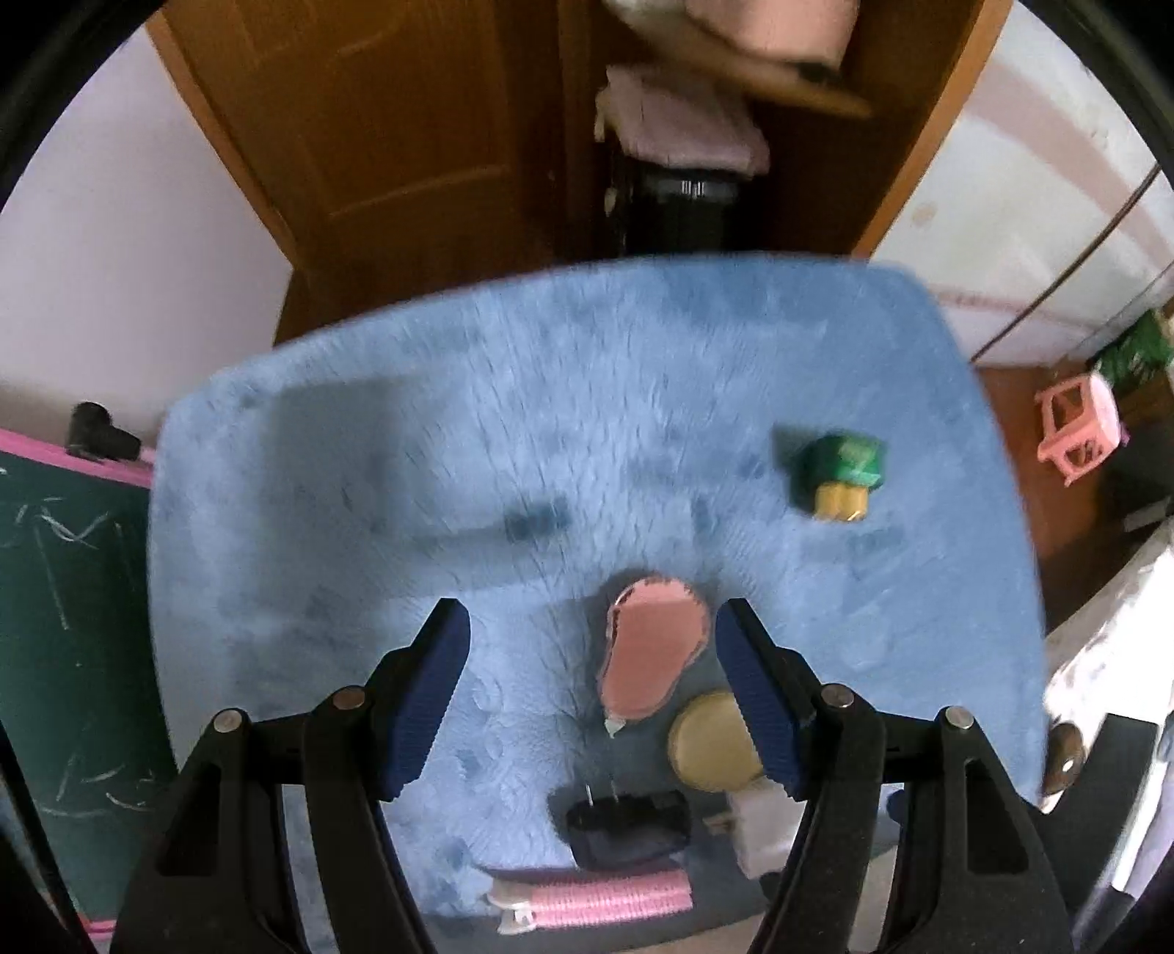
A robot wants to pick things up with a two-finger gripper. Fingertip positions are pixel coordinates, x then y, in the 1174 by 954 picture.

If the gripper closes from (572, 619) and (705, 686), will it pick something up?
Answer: No

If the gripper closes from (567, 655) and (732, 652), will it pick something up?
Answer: Yes

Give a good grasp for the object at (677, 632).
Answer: [[567, 634], [737, 650]]

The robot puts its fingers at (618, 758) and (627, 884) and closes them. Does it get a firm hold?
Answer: No

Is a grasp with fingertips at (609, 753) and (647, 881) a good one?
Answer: No

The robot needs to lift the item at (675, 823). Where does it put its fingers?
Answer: [[547, 829], [708, 811]]

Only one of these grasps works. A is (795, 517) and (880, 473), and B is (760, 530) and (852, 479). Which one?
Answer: A

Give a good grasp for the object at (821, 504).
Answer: [[805, 413], [862, 556]]

